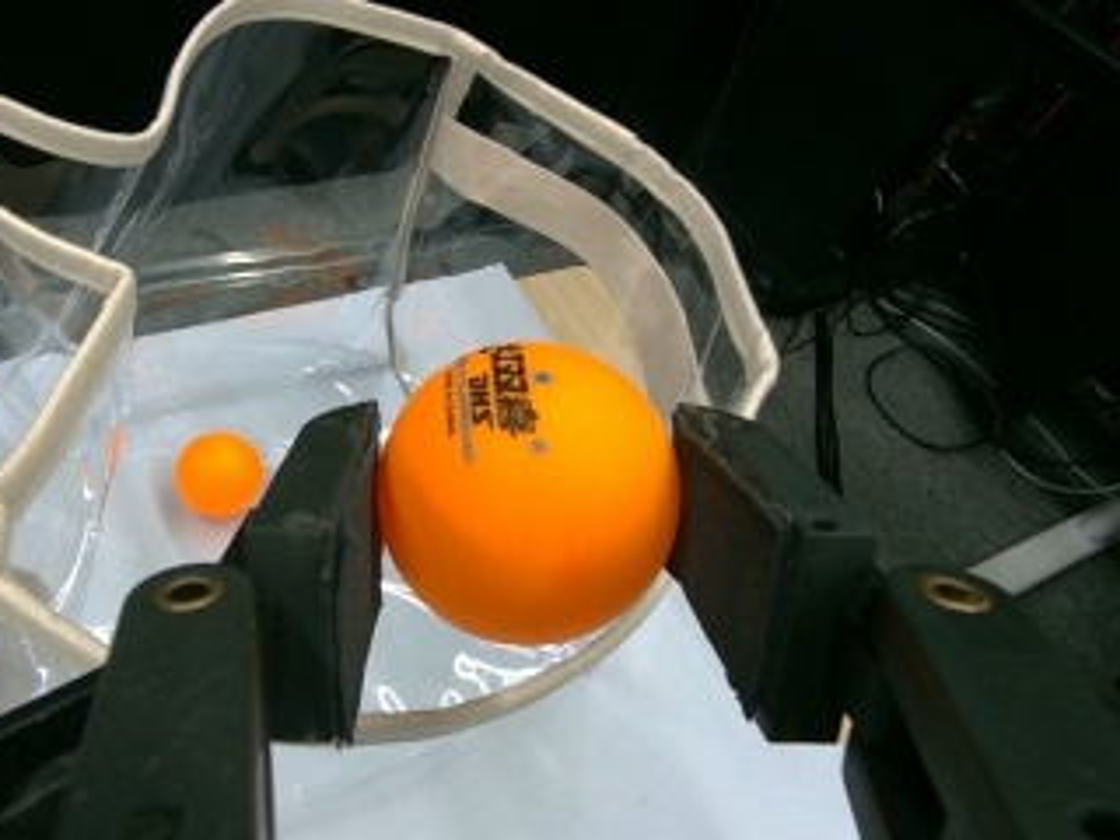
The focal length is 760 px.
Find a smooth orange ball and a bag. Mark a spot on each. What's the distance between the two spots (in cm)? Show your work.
Smooth orange ball: at (222, 463), depth ≈ 34.8 cm
Bag: at (369, 211), depth ≈ 35.2 cm
Difference in the image plane ≈ 13.4 cm
Depth difference = 35.2 - 34.8 = 0.4 cm
Distance = √(difference in the image plane² + depth difference²) = √(13.4² + 0.4²) = 13.4 cm
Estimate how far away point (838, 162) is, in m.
1.397
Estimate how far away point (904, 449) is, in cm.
145.4
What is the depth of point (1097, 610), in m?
1.306
